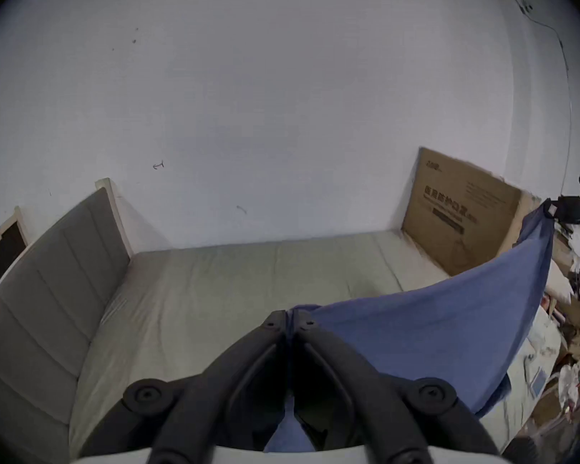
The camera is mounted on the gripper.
- Give me the depth of point <120, 248>.
- 70.1 centimetres
- Quick one: depth of point <300, 298>?
- 66.5 centimetres
- In this picture, how far from the camera is point <402, 280>?
- 74.6 centimetres
- What's the 3D distance point <300, 298> to point <168, 268>?
- 55.8 centimetres
- Where along the depth axis is point <210, 262>, counting from the camera?
- 80.5 centimetres
